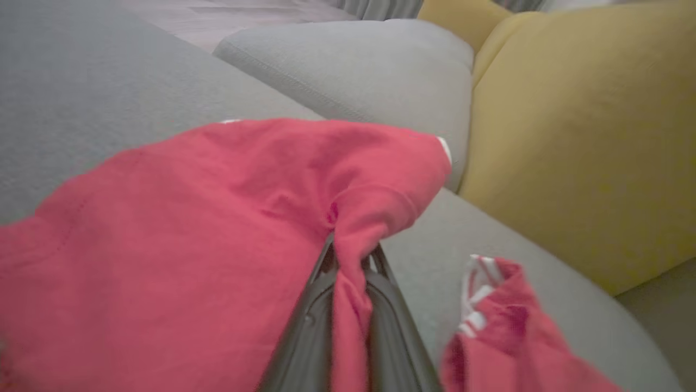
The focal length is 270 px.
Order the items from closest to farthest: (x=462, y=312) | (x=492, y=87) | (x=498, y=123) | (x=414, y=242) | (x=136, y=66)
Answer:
1. (x=462, y=312)
2. (x=414, y=242)
3. (x=136, y=66)
4. (x=498, y=123)
5. (x=492, y=87)

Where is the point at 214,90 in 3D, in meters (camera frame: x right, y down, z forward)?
(-0.140, -0.132, 0.276)

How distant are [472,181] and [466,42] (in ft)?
7.41

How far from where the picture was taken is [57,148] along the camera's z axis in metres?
0.16

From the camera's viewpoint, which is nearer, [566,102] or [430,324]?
[430,324]

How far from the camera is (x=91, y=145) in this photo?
0.17m

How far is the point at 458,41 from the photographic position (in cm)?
193.1

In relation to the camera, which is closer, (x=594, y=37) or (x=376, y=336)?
(x=376, y=336)

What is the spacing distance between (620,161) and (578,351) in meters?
0.27

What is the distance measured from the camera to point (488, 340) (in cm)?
15.7

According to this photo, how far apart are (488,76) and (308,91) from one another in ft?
2.85

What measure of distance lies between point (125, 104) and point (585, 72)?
1.706 ft

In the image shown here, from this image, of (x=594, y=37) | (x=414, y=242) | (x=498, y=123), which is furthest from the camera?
(x=498, y=123)

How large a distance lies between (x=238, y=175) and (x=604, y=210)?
480mm

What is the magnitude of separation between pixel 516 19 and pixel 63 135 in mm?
1769

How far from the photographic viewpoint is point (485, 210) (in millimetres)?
458

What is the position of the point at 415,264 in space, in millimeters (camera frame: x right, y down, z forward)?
(52, 37, 207)

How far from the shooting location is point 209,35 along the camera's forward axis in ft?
4.25

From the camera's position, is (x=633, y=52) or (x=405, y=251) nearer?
(x=405, y=251)

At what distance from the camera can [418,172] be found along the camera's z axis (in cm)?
9.8

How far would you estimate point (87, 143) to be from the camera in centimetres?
17.1

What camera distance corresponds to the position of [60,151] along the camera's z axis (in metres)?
0.16

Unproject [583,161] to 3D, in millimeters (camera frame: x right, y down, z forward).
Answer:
(315, -74, 349)
